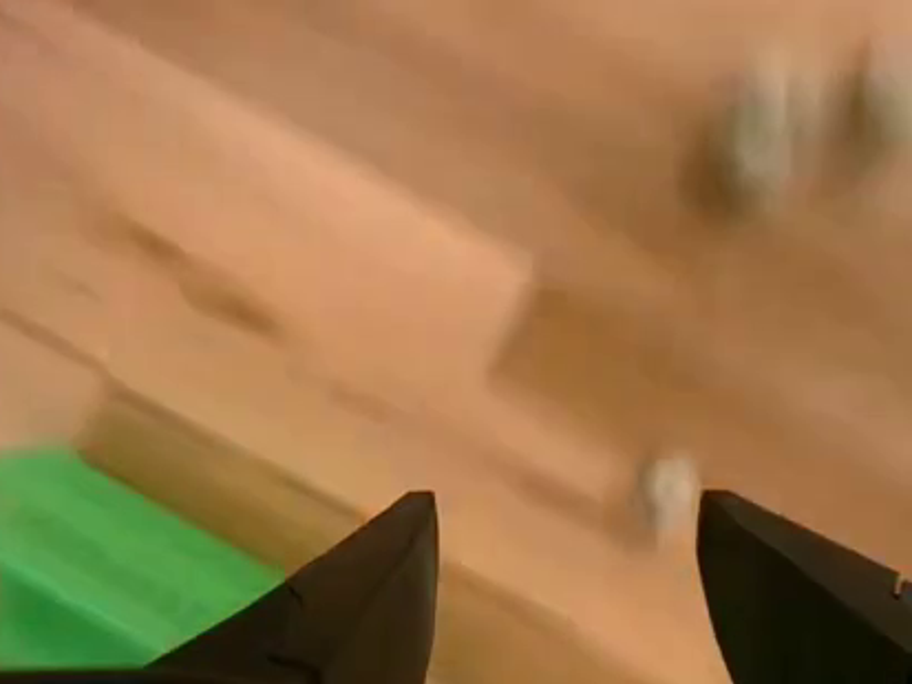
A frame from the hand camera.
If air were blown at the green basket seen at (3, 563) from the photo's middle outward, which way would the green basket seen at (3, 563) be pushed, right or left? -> Left.
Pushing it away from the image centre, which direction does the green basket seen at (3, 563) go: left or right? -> Left.
